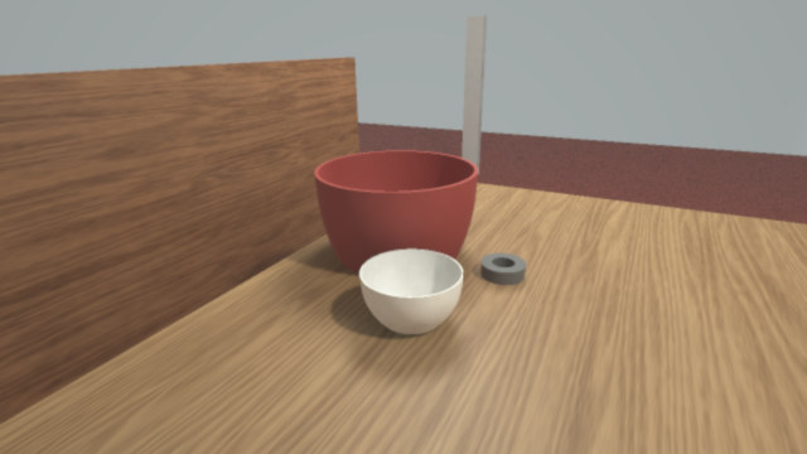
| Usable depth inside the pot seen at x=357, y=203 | 0.125 m |
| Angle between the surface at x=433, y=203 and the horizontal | 88 deg |
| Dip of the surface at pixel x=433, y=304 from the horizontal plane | 85 deg |
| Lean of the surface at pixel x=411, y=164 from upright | 2 deg |
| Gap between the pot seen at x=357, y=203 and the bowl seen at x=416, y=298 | 0.020 m |
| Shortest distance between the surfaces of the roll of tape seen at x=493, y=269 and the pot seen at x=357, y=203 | 0.037 m |
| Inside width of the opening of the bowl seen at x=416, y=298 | 0.115 m |
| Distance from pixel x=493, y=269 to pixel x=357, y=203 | 0.203 m |
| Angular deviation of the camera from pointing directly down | 68 deg |
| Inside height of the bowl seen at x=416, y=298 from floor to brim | 0.059 m |
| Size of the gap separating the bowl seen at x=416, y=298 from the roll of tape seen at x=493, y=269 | 0.082 m |
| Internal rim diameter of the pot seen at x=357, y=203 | 0.229 m |
